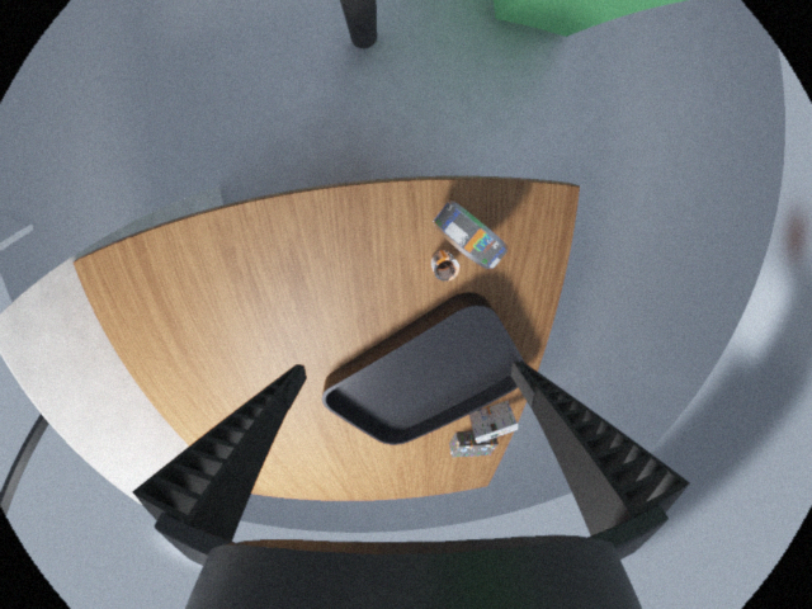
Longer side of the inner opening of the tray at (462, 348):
0.303 m
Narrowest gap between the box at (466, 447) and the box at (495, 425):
0.049 m
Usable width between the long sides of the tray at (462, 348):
0.205 m
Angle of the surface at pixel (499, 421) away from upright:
1 degree
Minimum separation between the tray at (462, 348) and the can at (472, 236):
0.061 m
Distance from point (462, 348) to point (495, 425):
0.197 m
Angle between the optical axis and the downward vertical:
32 degrees
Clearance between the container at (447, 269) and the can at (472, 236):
0.019 m
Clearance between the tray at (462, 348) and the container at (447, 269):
0.044 m
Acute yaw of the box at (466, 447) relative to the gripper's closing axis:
12 degrees
